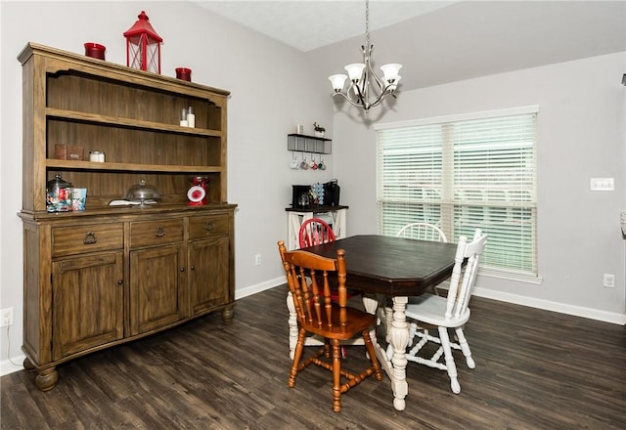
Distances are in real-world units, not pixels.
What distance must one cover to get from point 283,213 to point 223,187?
121cm

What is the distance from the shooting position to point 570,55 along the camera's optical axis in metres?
3.27

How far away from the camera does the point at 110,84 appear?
283cm

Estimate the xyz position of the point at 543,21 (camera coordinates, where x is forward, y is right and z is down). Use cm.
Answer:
(307, 192, -161)

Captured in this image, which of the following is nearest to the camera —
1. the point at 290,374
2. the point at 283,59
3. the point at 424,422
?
the point at 424,422

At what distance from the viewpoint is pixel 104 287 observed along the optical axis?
7.85ft

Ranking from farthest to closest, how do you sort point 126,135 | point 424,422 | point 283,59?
point 283,59
point 126,135
point 424,422

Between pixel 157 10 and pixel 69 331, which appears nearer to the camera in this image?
pixel 69 331

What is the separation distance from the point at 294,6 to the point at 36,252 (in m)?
2.79

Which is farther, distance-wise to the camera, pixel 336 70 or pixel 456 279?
pixel 336 70

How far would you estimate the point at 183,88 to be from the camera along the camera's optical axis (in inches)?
113

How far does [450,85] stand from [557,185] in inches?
59.5

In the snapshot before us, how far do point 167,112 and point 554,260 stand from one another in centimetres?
381

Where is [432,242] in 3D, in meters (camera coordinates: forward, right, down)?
(2.93, 0.95, 0.22)

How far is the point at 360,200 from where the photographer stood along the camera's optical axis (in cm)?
489

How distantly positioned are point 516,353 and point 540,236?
1.47 m

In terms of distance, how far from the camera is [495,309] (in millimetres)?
3510

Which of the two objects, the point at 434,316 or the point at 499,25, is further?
the point at 499,25

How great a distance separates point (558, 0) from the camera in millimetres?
2861

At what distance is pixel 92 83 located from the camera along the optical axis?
2732 mm

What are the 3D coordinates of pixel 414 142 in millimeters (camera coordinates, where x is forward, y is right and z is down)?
(4406, 1211, -872)

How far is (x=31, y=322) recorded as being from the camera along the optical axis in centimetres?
226

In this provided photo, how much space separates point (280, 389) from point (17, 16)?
286 centimetres
